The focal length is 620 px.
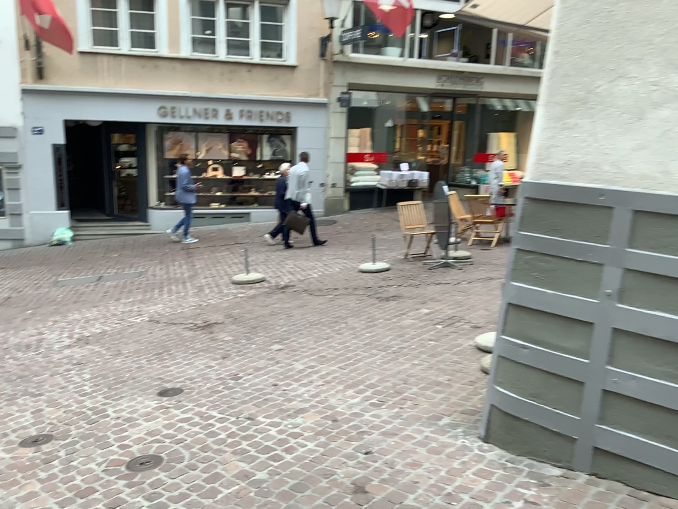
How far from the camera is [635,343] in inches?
108

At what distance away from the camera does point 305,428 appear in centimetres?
380

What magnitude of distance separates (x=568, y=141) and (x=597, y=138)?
0.14 metres

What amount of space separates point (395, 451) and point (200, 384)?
1.92 m

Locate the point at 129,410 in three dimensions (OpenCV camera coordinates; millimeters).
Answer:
(-1441, 1076, 4240)

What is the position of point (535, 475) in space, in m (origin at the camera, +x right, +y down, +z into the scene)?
(0.95, 1.06, 3.01)

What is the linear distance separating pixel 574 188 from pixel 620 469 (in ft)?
4.20

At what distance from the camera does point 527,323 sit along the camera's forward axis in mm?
3127

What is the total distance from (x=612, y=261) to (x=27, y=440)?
356 centimetres

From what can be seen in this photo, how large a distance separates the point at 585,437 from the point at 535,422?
0.25 m

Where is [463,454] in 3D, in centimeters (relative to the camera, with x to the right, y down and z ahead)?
(66, 107, 332)

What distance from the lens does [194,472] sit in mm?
3272

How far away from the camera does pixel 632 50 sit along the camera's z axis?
2757mm

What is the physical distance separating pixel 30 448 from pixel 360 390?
85.6 inches

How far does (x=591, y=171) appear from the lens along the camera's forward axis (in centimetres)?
289

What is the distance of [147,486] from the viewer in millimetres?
3135

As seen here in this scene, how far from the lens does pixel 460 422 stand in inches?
149

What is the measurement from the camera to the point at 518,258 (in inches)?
125
